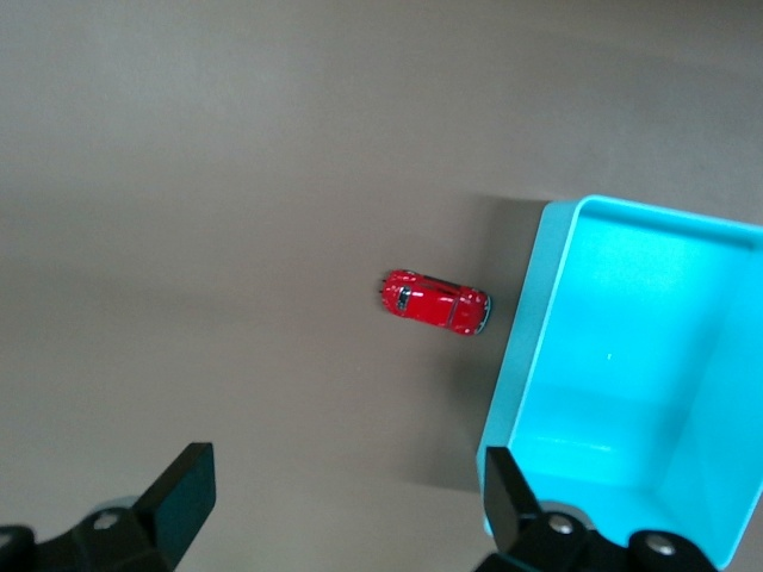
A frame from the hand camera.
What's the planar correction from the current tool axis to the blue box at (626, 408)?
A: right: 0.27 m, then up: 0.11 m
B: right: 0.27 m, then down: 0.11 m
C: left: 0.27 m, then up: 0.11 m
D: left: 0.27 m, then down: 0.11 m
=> B: right: 0.27 m, then down: 0.11 m
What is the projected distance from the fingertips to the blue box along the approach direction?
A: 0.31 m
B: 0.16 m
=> A: 0.31 m
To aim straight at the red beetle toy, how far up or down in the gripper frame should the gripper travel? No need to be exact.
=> up: 0.01 m
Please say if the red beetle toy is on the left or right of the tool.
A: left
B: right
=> B: right
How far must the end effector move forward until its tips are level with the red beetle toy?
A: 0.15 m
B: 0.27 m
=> B: 0.27 m
